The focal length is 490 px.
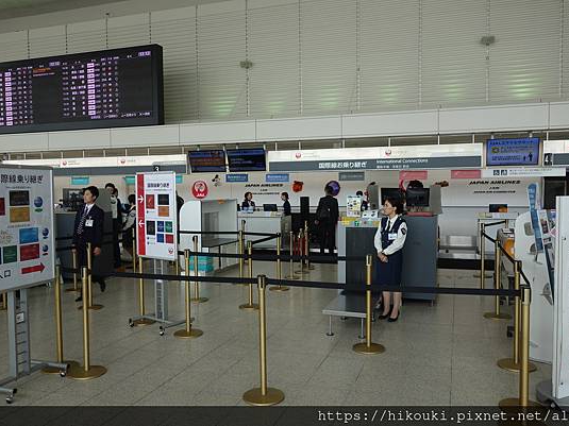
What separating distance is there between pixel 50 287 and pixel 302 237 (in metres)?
5.79

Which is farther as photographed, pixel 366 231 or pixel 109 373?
pixel 366 231

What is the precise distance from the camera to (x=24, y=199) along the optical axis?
4395 millimetres

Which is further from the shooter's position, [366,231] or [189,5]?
[189,5]

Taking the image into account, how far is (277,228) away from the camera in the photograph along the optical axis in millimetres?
13843

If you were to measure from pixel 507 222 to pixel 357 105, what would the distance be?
456cm

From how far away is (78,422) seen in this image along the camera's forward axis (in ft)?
11.8

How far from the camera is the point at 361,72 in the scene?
9771mm

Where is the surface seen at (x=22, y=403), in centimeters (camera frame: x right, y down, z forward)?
(-212, 154, 394)

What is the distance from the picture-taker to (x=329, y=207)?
12230 mm

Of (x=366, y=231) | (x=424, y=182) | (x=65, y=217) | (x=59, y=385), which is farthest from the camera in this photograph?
(x=424, y=182)

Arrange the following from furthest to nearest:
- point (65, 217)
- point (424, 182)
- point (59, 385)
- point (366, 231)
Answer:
point (424, 182)
point (65, 217)
point (366, 231)
point (59, 385)

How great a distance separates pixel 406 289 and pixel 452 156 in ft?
17.8

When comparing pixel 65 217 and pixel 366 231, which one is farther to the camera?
pixel 65 217

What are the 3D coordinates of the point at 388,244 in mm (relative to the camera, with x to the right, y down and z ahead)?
(1339, 410, 6250)

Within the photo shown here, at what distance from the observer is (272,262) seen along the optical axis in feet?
39.9

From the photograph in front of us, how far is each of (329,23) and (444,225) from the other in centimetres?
831

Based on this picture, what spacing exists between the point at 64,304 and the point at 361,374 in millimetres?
5070

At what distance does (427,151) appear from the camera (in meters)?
8.79

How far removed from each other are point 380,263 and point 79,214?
4860mm

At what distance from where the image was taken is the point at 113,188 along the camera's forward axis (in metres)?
10.9

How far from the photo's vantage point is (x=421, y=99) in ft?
30.9

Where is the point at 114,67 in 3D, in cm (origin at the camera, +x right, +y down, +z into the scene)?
(-330, -282, 941)
